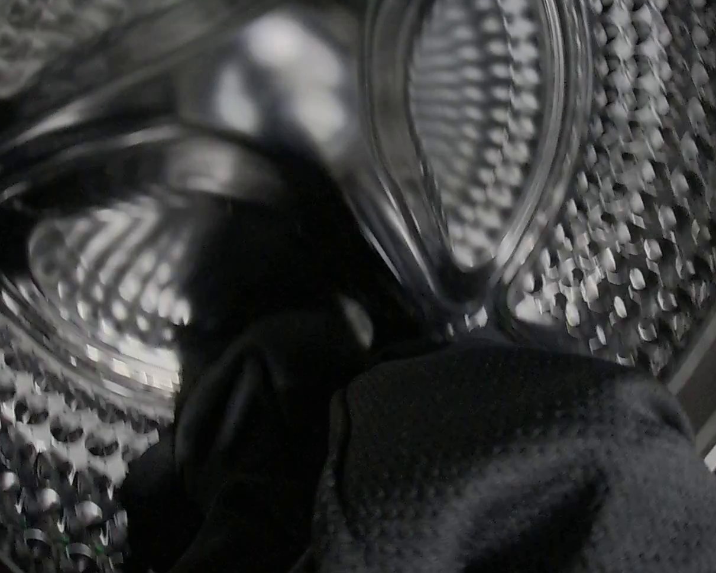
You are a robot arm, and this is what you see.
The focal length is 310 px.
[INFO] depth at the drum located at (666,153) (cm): 14.9
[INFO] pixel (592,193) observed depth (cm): 21.6
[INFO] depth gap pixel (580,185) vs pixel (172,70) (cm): 9.5
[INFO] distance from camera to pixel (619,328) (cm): 18.8
